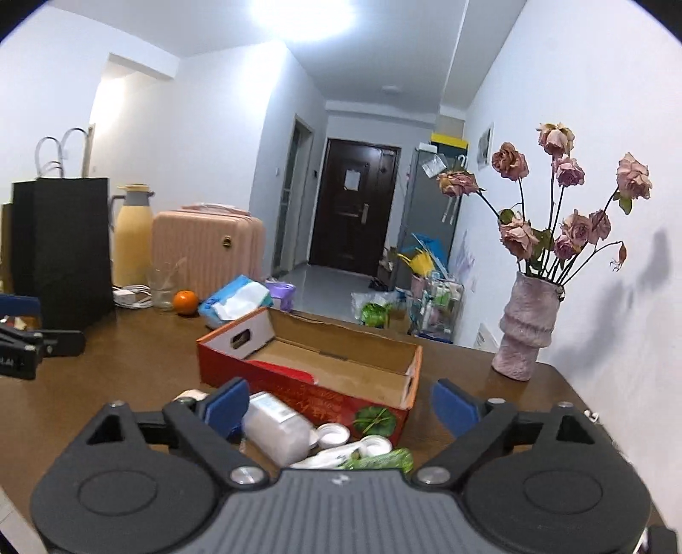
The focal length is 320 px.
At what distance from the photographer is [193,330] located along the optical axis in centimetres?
63.9

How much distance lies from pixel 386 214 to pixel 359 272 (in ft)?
3.403

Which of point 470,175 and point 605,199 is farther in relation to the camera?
point 605,199

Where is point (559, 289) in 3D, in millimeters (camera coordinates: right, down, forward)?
(468, -39, 568)

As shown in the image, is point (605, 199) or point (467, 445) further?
point (605, 199)

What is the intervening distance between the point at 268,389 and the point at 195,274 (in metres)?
0.458

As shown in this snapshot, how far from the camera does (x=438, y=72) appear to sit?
101.08 inches

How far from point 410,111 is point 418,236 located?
2537 mm

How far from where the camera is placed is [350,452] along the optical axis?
0.348m

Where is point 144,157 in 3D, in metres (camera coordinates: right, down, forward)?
(-2.306, -1.746, 2.863)

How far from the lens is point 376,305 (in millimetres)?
2871

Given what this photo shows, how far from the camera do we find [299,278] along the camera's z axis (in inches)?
170.43

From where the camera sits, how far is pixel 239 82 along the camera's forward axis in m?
2.492

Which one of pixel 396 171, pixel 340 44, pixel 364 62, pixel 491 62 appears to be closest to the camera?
pixel 491 62

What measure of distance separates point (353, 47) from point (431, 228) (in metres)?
2.087

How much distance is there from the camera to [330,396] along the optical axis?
0.401 metres

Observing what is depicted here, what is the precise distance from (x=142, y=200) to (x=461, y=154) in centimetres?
304.3

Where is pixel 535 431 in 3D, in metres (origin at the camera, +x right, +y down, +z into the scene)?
(0.057, 0.036, 0.075)

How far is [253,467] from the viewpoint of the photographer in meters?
0.058

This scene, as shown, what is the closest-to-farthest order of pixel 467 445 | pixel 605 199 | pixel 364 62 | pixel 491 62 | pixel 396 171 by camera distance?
pixel 467 445, pixel 605 199, pixel 491 62, pixel 364 62, pixel 396 171

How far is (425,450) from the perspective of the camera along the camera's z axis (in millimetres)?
406

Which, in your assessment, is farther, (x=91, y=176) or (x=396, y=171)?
(x=396, y=171)

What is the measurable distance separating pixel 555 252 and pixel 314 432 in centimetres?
54.5
